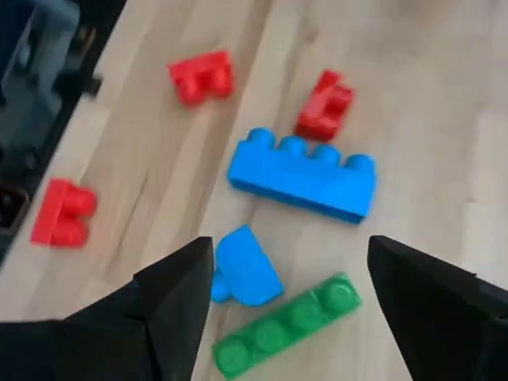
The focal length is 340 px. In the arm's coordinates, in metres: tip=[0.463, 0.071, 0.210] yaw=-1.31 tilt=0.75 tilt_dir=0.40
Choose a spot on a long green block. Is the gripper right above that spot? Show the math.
Long green block: pixel (284, 325)
Where the gripper would land: (302, 295)
Error right in the image ≈ -0.014 m
Error up in the image ≈ -0.022 m
Image right, in the arm's axes = (cos(yaw), sin(yaw)) = (cos(-1.31), sin(-1.31)) = (0.258, -0.966)
Image up, in the arm's axes = (-sin(yaw), cos(yaw)) = (0.966, 0.258)
Move = error right × image right + error up × image up = -0.014 × (0.258, -0.966) + (-0.022) × (0.966, 0.258) = (-0.025, 0.008) m
Target = tip + move = (0.463, 0.071) + (-0.025, 0.008) = (0.438, 0.079) m
Length of the move = √((-0.025)² + 0.008²) = 0.026 m
Lined up (within 0.02 m)? 0.026 ≥ 0.02, so no
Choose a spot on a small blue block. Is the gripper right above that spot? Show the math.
Small blue block: pixel (245, 269)
Where the gripper would land: (302, 295)
Error right in the image ≈ -0.046 m
Error up in the image ≈ 0.021 m
Image right, in the arm's axes = (cos(yaw), sin(yaw)) = (cos(-1.31), sin(-1.31)) = (0.258, -0.966)
Image up, in the arm's axes = (-sin(yaw), cos(yaw)) = (0.966, 0.258)
Move = error right × image right + error up × image up = -0.046 × (0.258, -0.966) + 0.021 × (0.966, 0.258) = (0.008, 0.050) m
Target = tip + move = (0.463, 0.071) + (0.008, 0.050) = (0.471, 0.121) m
Length of the move = √(0.008² + 0.050²) = 0.051 m
Lined up (within 0.02 m)? 0.051 ≥ 0.02, so no
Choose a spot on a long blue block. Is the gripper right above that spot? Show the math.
Long blue block: pixel (303, 176)
Where the gripper would land: (302, 295)
Error right in the image ≈ 0.005 m
Error up in the image ≈ 0.101 m
Image right, in the arm's axes = (cos(yaw), sin(yaw)) = (cos(-1.31), sin(-1.31)) = (0.258, -0.966)
Image up, in the arm's axes = (-sin(yaw), cos(yaw)) = (0.966, 0.258)
Move = error right × image right + error up × image up = 0.005 × (0.258, -0.966) + 0.101 × (0.966, 0.258) = (0.099, 0.021) m
Target = tip + move = (0.463, 0.071) + (0.099, 0.021) = (0.562, 0.092) m
Length of the move = √(0.099² + 0.021²) = 0.101 m
Lined up (within 0.02 m)? 0.101 ≥ 0.02, so no
